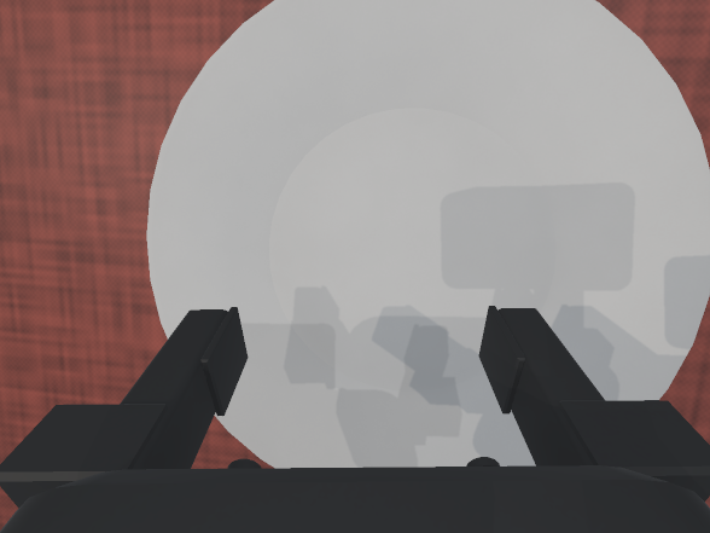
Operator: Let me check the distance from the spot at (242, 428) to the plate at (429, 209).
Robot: 13.5 cm
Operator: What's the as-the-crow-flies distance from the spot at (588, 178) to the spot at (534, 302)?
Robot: 5.8 cm
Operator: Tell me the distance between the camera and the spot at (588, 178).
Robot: 14.1 cm
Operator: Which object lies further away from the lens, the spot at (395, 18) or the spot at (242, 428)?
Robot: the spot at (242, 428)
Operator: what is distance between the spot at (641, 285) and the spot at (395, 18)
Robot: 14.7 cm
